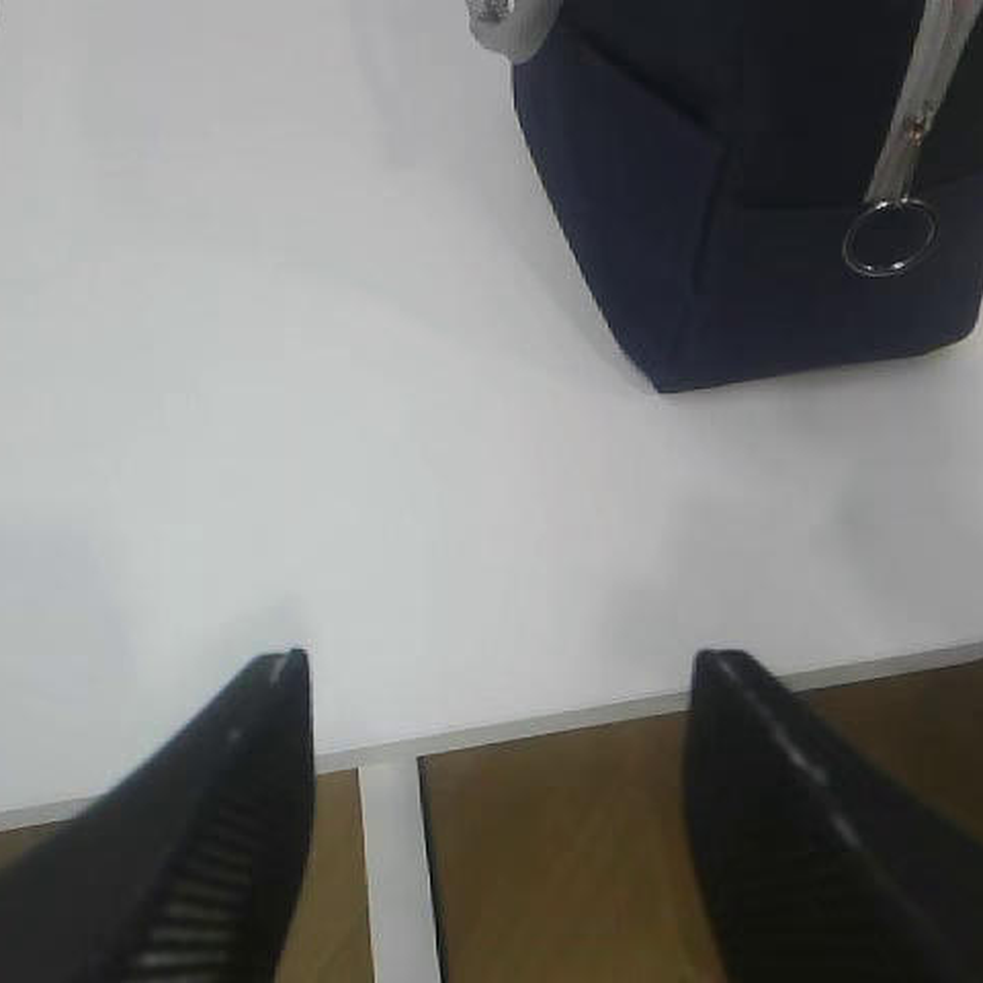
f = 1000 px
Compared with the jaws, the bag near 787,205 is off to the right.
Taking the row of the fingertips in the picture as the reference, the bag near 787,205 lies above it.
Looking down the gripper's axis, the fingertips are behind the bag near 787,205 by 28.9 centimetres.
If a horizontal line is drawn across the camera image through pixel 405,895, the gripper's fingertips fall above it.
